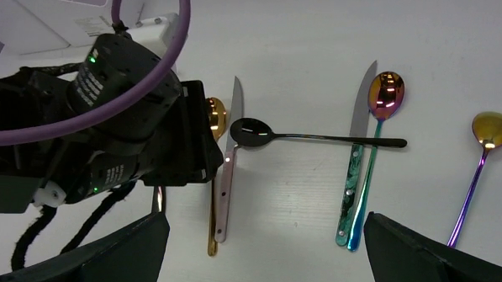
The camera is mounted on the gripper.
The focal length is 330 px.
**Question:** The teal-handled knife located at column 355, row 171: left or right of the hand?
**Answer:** Right.

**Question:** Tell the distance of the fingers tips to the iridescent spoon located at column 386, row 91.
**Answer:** ~28.2 cm.

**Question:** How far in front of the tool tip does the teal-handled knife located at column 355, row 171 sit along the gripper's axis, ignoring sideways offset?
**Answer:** ~15.8 cm.

